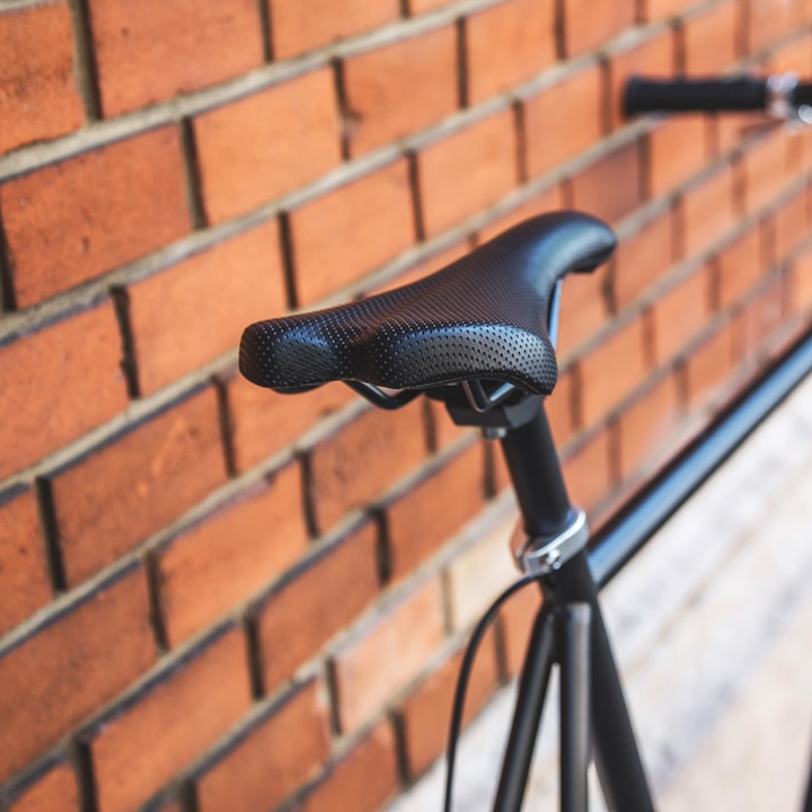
(1) Need depth of the brick at pixel (56, 674) from the camera. Answer in metres. Leave out the unit.
Solution: 1.32
(2) Tell me how far into the scene the silver seat post clamp at pixel (550, 546) sits, measured from the camera. Answer in metres. Leave out the unit.
Solution: 1.30
(3) Tell me the width of the black seat post at pixel (538, 476) in the real world. Answer in metres. Leave out the unit.
Solution: 0.03
(4) need width of the silver seat post clamp at pixel (550, 546)
Answer in metres. Leave out the unit.
Solution: 0.04
(5) what depth is the black seat post at pixel (538, 476) at
Answer in metres. Leave out the unit.
Solution: 1.30
(6) How wide does the hand have to open to take the black handlebar grip at pixel (694, 95)? Answer in metres. Leave out the unit.
Solution: 0.03
(7) For the black bicycle saddle at pixel (439, 318) and the black handlebar grip at pixel (694, 95), whose distance to the camera is larger?
Solution: black handlebar grip
